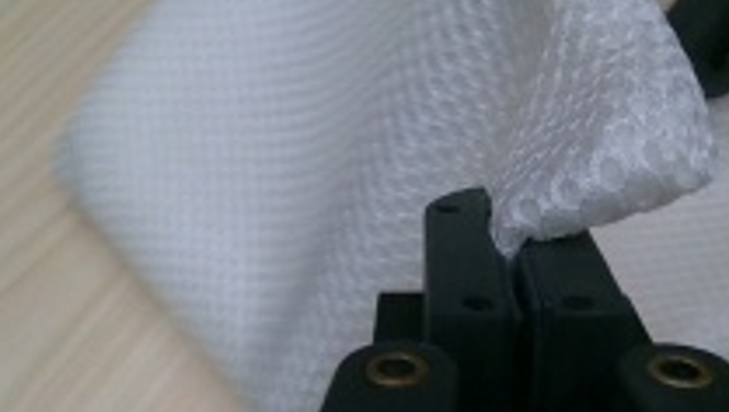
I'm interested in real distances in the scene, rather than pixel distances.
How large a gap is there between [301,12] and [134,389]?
115 millimetres

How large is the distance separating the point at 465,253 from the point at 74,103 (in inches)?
7.98

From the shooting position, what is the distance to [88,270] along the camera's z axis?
0.233 metres

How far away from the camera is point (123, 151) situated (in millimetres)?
227

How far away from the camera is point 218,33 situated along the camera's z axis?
9.22 inches

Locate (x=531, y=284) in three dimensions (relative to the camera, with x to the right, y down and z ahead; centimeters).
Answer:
(2.0, 0.9, 8.9)

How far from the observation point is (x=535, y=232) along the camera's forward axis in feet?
0.331

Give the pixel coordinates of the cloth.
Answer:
(367, 99)

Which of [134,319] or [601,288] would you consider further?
[134,319]

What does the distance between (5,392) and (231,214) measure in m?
0.081

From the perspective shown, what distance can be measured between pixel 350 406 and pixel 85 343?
0.171 meters

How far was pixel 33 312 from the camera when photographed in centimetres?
22.9

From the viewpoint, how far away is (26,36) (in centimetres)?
28.2

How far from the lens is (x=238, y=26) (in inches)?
9.16

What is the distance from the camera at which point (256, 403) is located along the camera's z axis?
197mm

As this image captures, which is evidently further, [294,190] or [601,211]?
[294,190]

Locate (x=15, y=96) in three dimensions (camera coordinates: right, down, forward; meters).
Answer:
(-0.116, -0.036, 0.270)
